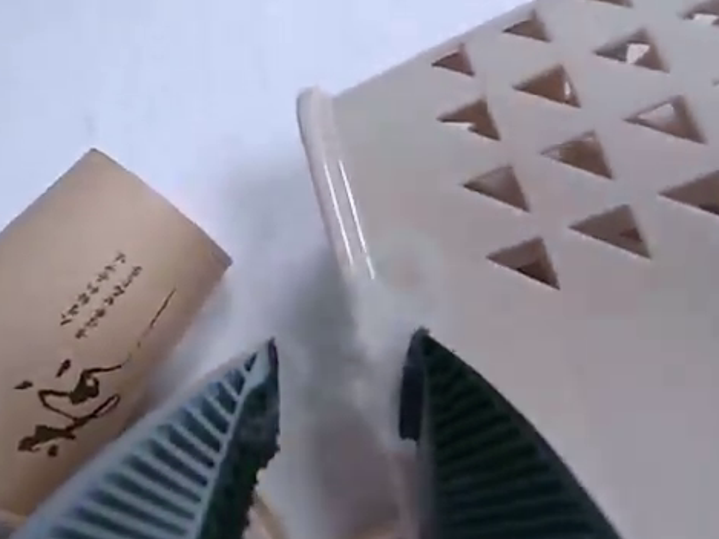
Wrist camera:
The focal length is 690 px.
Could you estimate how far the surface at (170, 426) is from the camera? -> It's 11.6 centimetres away.
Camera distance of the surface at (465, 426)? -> That's 12.0 centimetres.
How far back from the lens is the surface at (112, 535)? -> Depth: 9.5 centimetres.
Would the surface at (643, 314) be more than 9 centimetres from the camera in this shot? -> yes
